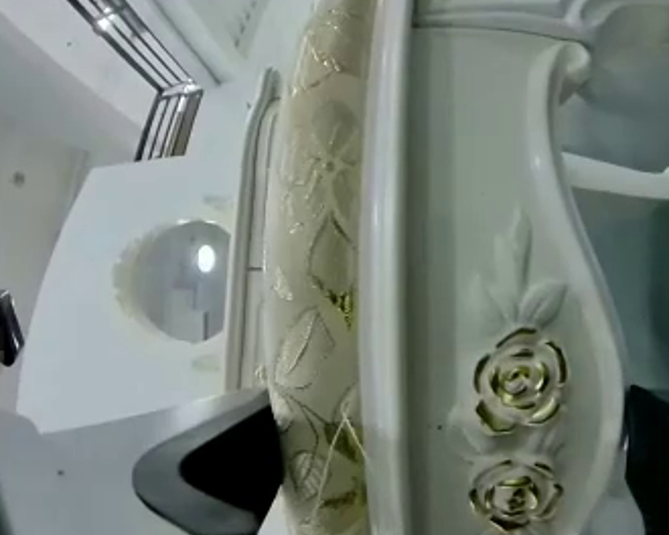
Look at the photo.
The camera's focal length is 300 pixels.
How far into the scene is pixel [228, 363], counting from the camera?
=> I'd estimate 62.7 centimeters.
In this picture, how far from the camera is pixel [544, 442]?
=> Approximately 6.7 centimeters.
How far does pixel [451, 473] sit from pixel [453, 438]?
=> Approximately 1.2 centimeters.
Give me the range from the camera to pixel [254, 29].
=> I'd estimate 326.0 centimeters.
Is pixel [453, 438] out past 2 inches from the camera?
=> yes
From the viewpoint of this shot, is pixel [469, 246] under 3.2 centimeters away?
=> no
